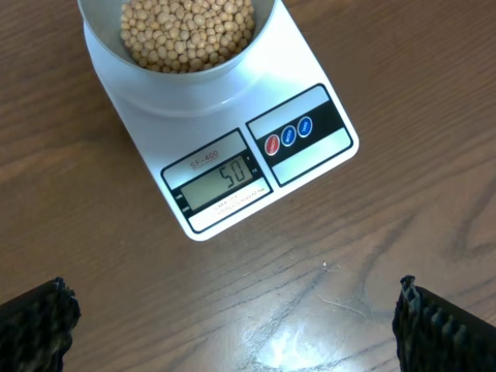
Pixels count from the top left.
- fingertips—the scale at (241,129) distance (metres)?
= 0.173
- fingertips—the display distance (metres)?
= 0.162
